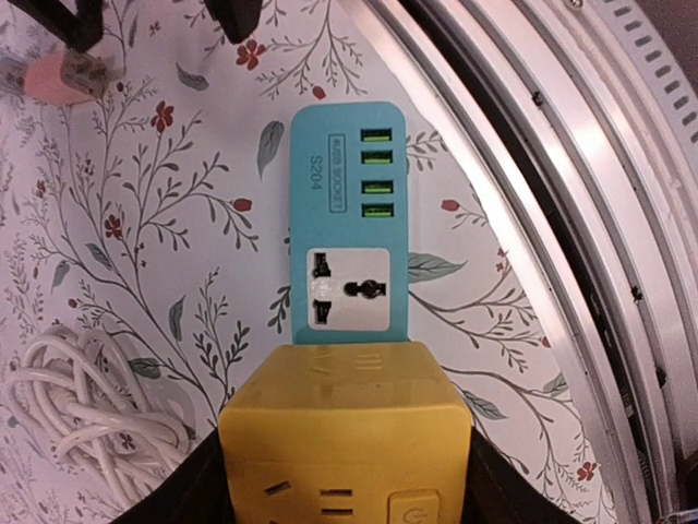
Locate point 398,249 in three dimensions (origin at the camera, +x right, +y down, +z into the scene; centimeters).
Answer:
(2.1, -0.3, 14.7)

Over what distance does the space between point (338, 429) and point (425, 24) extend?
19.7cm

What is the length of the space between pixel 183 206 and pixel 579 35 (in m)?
0.244

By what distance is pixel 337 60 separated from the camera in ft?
0.579

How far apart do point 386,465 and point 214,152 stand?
0.566 ft

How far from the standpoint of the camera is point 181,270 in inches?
7.59

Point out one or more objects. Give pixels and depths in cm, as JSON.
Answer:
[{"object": "metal table rail", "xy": [567, 218], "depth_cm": 17.0}, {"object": "teal power strip", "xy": [347, 218], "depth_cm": 14.9}, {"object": "yellow cube adapter", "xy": [345, 437], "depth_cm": 7.5}]

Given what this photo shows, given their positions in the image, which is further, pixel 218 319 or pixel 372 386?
pixel 218 319

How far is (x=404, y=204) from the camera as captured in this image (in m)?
0.146

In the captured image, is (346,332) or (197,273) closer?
(346,332)

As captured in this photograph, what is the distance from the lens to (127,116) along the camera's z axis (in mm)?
195

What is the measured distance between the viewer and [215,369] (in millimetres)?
193

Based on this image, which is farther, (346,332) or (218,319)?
(218,319)

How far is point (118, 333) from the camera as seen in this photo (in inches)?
7.93

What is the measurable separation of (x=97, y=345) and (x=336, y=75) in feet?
0.730

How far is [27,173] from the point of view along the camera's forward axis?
0.690 feet

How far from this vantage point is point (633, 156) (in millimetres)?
156

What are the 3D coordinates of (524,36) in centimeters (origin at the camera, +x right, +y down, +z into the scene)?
(9.6, -11.9, 16.2)
